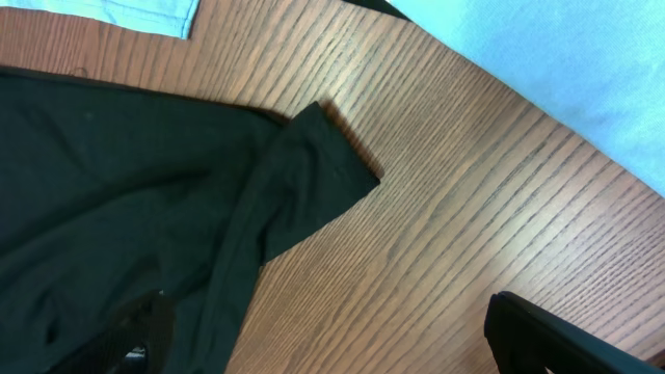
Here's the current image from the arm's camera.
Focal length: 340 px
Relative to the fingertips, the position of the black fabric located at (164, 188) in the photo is higher.
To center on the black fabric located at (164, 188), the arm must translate left.
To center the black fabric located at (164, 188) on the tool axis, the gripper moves 14.2cm left and 5.0cm down.
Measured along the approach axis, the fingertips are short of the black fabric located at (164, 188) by 18.8cm.
